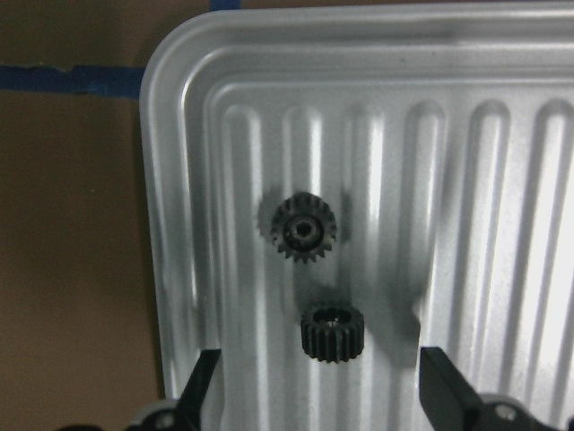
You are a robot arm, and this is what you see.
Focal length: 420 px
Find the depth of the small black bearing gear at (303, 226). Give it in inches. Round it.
5
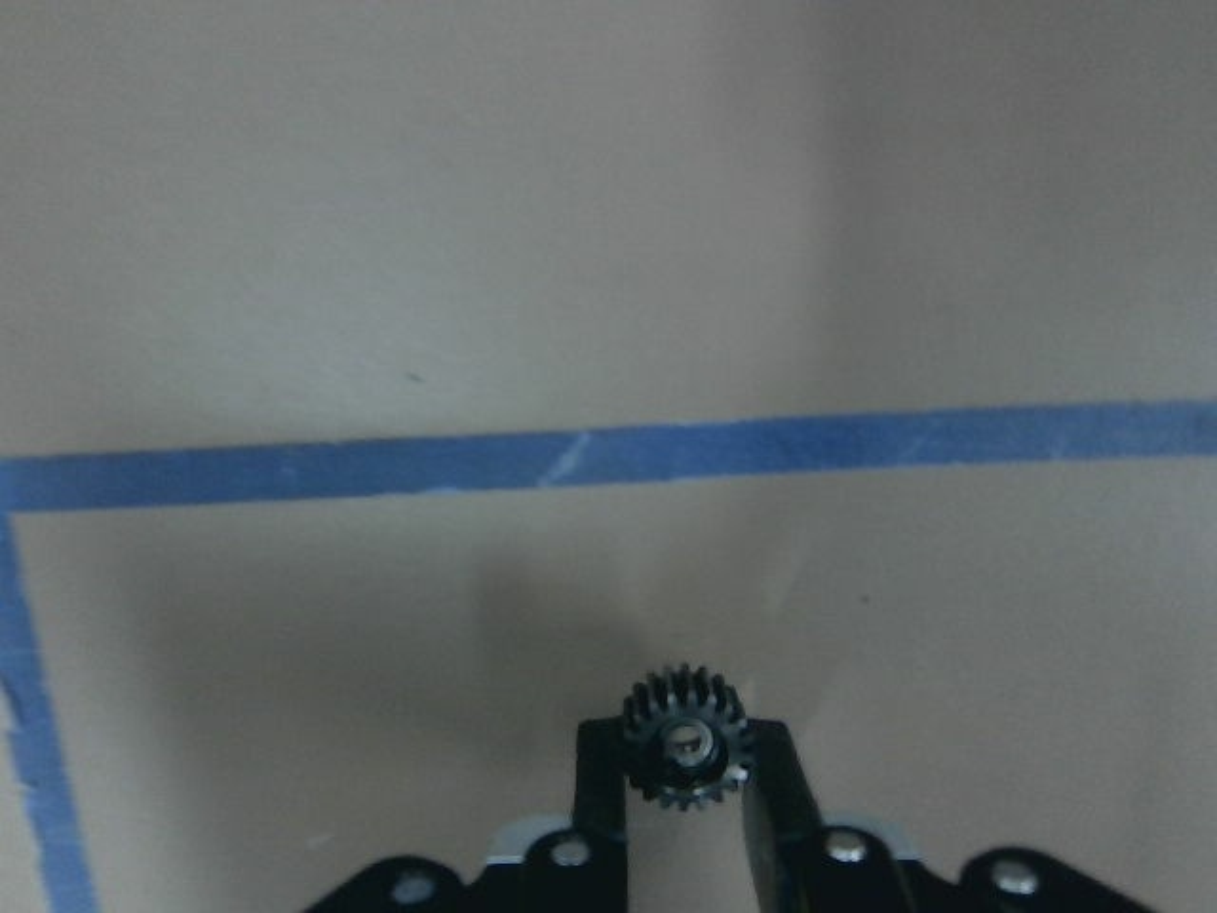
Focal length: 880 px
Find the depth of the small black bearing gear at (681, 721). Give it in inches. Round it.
6
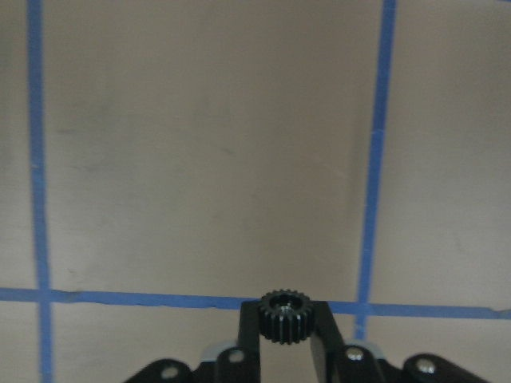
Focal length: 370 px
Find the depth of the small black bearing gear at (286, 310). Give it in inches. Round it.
6
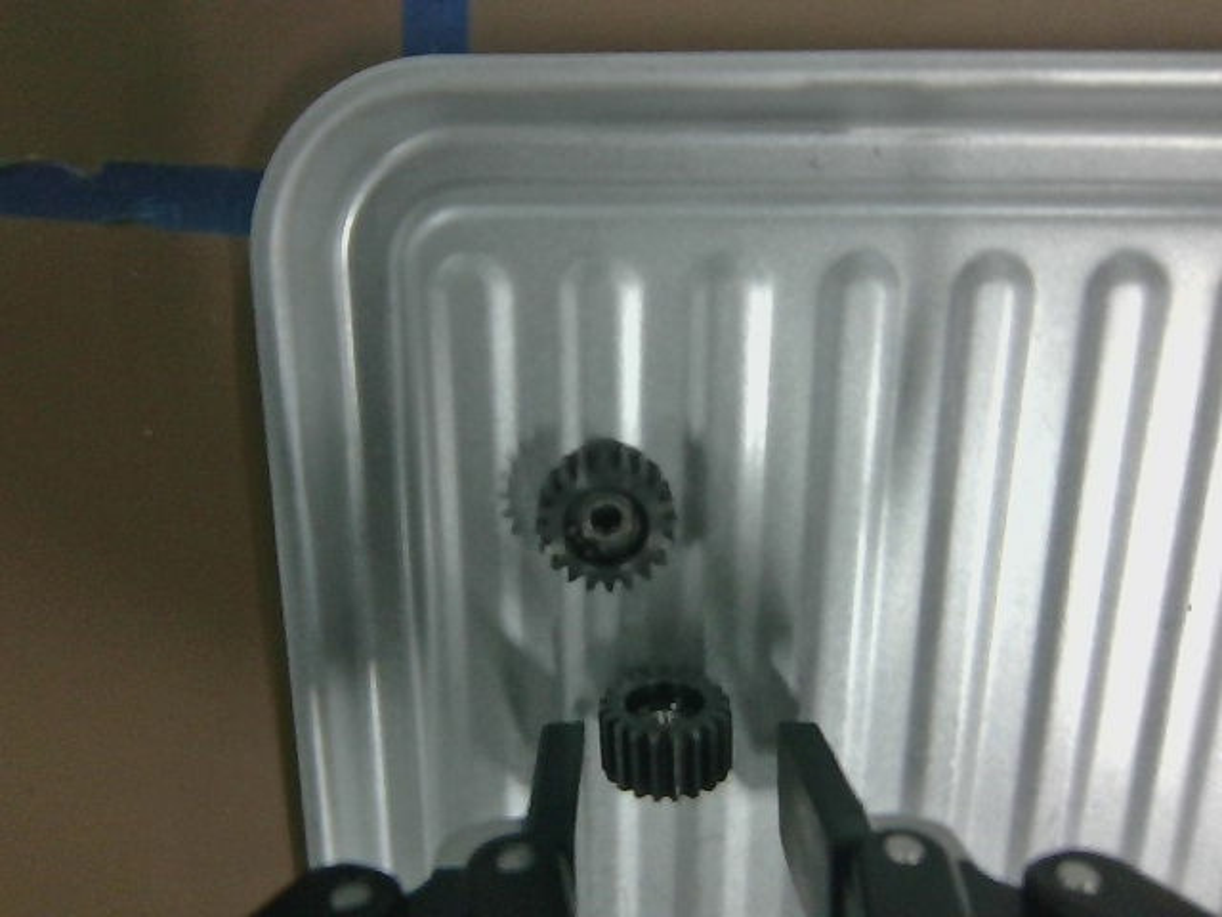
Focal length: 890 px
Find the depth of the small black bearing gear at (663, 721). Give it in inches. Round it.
6
